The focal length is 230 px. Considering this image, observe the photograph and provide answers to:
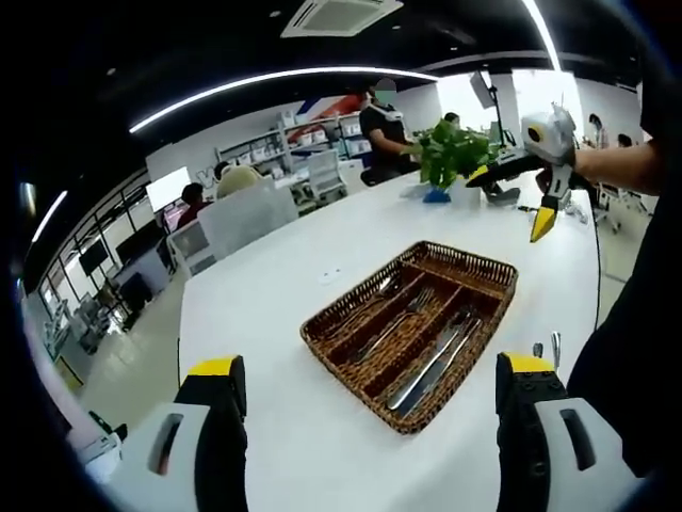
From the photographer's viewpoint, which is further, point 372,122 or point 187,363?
point 372,122

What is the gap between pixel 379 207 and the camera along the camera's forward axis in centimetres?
96.6

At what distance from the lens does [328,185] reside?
271.0 cm

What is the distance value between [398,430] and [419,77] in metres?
6.199

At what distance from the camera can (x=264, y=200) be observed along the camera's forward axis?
104.0cm

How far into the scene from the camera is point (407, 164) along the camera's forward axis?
1529 mm

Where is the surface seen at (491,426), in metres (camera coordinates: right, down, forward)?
(0.165, 0.210, 0.197)

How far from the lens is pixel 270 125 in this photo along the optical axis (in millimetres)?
3984

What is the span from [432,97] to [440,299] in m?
5.857

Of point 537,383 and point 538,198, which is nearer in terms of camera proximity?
point 537,383

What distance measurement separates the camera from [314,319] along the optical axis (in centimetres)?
39.1

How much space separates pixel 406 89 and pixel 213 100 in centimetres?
480.0

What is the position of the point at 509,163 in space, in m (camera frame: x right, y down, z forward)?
(0.212, -0.143, 0.253)

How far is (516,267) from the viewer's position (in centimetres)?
43.7

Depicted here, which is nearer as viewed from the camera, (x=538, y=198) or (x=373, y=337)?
(x=373, y=337)

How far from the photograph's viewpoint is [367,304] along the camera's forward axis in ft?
1.477

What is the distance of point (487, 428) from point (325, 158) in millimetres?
2823
